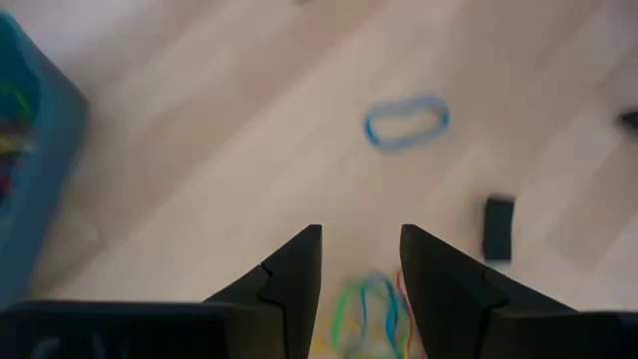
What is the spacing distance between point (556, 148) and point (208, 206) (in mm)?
298

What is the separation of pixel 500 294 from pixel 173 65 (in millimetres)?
279

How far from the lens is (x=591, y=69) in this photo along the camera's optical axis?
0.971 feet

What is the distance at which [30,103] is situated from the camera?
24.1 cm

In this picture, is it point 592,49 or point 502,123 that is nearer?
point 502,123

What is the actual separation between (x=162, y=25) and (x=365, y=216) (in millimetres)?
229

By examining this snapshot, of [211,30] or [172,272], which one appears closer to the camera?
[172,272]

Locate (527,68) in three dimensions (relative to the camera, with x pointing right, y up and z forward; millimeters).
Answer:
(187, 104, 290)

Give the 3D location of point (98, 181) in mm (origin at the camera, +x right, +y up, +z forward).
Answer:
(-169, 1, 241)

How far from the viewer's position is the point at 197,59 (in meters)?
0.264

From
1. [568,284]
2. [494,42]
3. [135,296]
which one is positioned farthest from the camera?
[494,42]

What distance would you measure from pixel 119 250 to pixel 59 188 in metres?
0.061

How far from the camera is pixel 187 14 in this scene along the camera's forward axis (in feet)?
0.884

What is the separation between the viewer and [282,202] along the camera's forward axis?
25.1cm

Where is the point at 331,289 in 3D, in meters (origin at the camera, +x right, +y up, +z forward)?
(0.007, -0.081, 0.244)

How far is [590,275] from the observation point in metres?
0.264

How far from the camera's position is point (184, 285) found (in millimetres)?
235

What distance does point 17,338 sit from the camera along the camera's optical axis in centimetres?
3.7

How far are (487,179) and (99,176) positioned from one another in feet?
1.014

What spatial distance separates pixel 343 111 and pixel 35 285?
260mm

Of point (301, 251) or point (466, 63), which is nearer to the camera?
point (301, 251)

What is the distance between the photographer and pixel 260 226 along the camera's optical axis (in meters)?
0.247

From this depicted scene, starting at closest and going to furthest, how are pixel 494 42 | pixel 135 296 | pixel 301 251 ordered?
pixel 301 251, pixel 135 296, pixel 494 42
